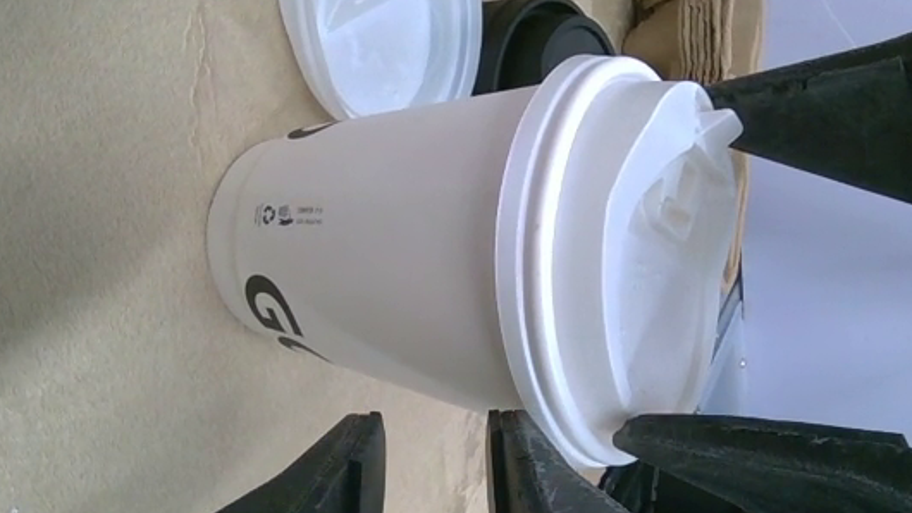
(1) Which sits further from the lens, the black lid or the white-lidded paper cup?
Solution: the black lid
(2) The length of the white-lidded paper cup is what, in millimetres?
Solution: approx. 117 millimeters
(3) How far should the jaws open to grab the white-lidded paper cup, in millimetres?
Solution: approx. 71 millimeters
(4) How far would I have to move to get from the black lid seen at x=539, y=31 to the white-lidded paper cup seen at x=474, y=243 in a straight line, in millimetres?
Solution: approx. 169 millimeters
